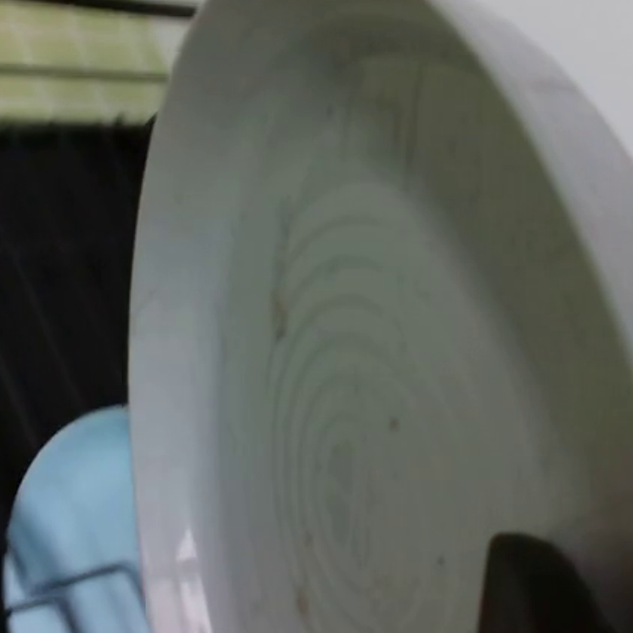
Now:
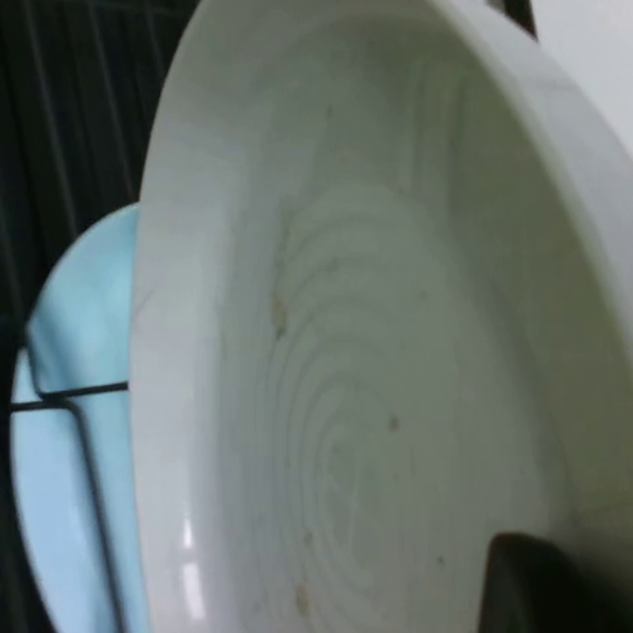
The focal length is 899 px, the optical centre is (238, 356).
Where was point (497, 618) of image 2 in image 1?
on the gripper
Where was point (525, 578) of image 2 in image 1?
on the gripper
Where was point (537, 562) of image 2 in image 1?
on the gripper
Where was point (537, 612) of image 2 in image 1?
on the gripper
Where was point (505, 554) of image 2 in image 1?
on the gripper
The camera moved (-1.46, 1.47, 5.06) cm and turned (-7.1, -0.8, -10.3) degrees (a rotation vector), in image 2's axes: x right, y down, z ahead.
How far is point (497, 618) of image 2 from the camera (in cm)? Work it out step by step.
Same point in image 1: it moves with the camera, so can't triangulate
Depth by eye ≈ 10.8 cm
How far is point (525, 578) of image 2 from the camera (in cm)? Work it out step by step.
Same point in image 1: it moves with the camera, so can't triangulate
Depth by eye ≈ 10.1 cm
